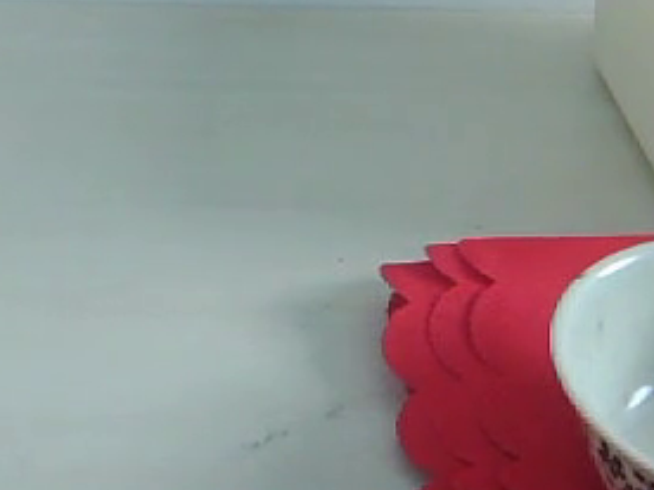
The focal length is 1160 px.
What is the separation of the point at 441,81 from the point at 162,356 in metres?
0.23

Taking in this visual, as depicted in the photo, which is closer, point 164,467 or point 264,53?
point 164,467

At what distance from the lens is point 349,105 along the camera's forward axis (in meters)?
0.56

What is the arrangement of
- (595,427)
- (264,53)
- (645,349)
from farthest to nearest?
1. (264,53)
2. (645,349)
3. (595,427)

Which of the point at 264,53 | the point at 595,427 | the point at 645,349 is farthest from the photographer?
the point at 264,53

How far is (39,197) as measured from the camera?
0.50 meters

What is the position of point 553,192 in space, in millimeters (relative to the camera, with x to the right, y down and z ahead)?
(95, -22, 485)

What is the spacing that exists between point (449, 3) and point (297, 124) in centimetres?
16.0

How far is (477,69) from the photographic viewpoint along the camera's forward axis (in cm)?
58.5

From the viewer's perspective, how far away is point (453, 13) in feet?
2.11

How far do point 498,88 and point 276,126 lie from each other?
0.11 metres

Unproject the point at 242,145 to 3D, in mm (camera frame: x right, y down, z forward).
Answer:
(-37, -45, 531)

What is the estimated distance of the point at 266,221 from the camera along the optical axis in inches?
18.82

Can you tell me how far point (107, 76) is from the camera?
1.948 feet

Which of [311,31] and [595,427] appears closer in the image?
[595,427]

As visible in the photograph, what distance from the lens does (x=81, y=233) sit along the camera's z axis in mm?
478

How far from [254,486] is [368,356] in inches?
2.69

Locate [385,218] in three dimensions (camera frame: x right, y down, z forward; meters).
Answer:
(0.024, -0.011, 0.475)

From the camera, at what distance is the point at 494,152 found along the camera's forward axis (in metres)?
0.52

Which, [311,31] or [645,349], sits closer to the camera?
[645,349]

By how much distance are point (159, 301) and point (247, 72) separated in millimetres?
190

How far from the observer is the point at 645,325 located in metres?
0.35

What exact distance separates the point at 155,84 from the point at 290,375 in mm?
237
